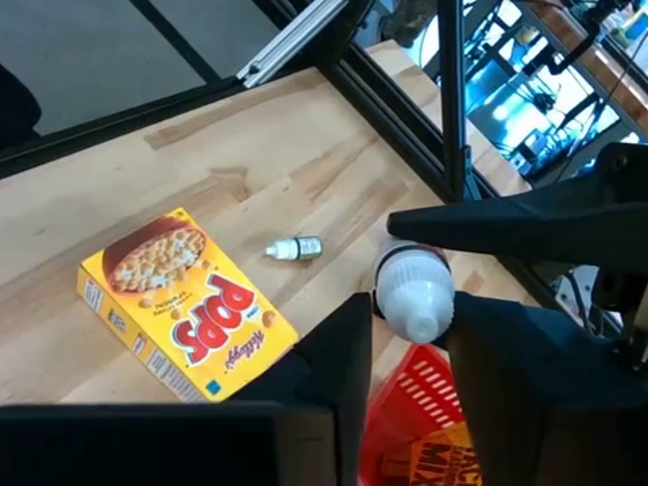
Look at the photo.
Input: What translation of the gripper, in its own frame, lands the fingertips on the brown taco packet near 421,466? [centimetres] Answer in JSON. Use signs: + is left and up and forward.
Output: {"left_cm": -2.0, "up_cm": -19.3, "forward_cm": 12.8}
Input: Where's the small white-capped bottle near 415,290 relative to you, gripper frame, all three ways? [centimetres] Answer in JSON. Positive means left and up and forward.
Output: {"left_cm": 0.2, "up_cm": 1.4, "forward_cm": -1.5}
